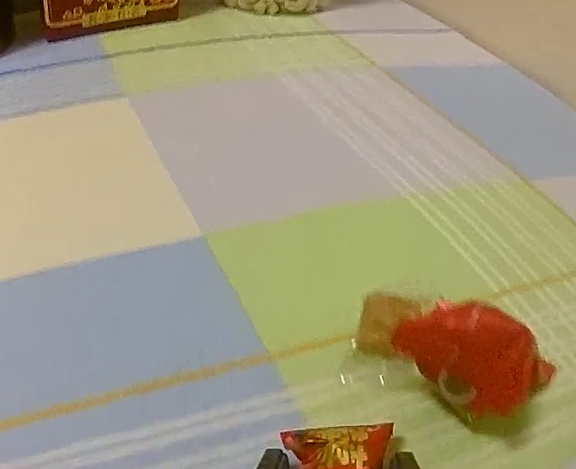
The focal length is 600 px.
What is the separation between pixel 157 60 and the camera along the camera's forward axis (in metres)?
0.397

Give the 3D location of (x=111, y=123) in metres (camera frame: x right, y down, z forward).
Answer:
(-0.099, -0.063, 0.325)

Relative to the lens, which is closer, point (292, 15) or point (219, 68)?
point (219, 68)

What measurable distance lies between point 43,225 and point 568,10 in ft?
1.230

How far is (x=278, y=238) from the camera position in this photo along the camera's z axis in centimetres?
25.4

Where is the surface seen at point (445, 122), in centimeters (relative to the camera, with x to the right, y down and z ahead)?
(9.3, -6.9, 35.3)

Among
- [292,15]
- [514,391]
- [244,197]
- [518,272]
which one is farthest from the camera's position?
[292,15]

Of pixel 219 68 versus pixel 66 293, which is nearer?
pixel 66 293

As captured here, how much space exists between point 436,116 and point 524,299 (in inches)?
6.23

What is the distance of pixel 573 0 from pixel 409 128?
180mm

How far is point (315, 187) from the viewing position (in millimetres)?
286

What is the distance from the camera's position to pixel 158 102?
34.7 centimetres

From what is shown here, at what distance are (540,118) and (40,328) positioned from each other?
329 millimetres

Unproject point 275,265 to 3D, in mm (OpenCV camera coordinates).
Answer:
(-5, 12, 240)

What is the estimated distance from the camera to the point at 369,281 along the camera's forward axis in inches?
9.31

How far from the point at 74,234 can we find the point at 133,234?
0.026 metres

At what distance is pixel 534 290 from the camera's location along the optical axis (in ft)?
0.787

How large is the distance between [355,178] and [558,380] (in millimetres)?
140

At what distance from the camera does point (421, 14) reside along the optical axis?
52.3 cm

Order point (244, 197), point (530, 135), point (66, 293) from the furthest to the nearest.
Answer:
point (530, 135)
point (244, 197)
point (66, 293)

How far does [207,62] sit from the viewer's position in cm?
39.6

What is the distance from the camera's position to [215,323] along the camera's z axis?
21.4cm

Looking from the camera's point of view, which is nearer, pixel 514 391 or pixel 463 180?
pixel 514 391
